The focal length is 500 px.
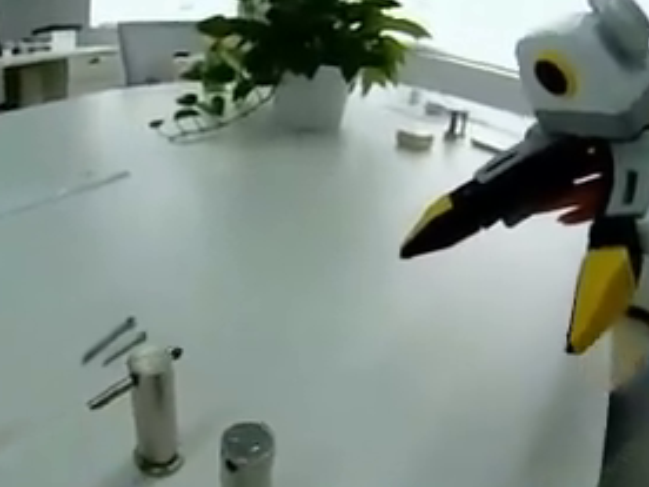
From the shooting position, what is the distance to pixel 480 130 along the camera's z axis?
1.256m

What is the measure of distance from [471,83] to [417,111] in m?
1.153

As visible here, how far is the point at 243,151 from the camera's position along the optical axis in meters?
0.742

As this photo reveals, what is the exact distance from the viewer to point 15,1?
4.262m

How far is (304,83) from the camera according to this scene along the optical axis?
83.5 cm

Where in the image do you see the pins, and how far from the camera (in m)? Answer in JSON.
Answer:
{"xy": [154, 410], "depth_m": 0.197}

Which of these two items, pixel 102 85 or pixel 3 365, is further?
pixel 102 85

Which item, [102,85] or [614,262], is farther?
[102,85]

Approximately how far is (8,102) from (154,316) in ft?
13.439

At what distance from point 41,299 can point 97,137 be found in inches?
20.09

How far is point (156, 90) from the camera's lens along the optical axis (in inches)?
49.60

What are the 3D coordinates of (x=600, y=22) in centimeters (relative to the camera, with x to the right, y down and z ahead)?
(14.8, -11.9, 21.6)

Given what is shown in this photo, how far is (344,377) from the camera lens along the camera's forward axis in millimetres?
301

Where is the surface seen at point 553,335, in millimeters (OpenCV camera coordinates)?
(196, 71, 385)

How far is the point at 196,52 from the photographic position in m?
1.764

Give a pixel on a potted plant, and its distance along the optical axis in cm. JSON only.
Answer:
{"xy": [306, 24], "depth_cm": 80.5}

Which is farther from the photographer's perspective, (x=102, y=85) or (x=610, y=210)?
(x=102, y=85)

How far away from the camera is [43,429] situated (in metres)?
0.220

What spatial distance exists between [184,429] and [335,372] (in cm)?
10.3
